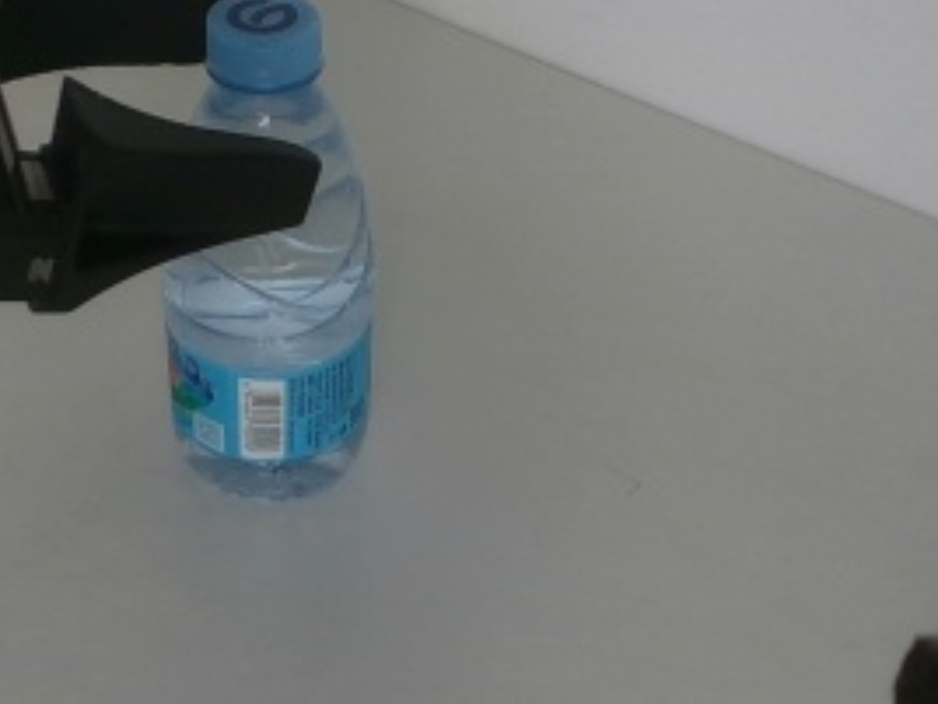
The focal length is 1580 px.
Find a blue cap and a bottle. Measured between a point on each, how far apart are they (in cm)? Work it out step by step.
Blue cap: pixel (264, 26), depth ≈ 42.7 cm
Bottle: pixel (271, 299), depth ≈ 45.8 cm
Difference across the image ≈ 7.3 cm
Depth difference = 45.8 - 42.7 = 3.1 cm
Distance = √(difference across the image² + depth difference²) = √(7.3² + 3.1²) = 7.9 cm
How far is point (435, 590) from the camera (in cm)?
49.1
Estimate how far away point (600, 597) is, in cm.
49.2
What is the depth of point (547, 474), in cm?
53.3
